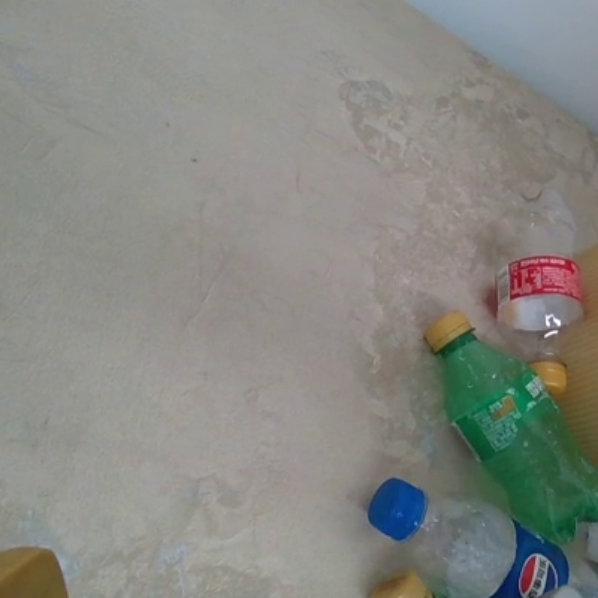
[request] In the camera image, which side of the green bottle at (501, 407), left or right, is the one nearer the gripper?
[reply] left
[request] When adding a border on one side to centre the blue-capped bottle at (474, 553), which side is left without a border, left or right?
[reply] left
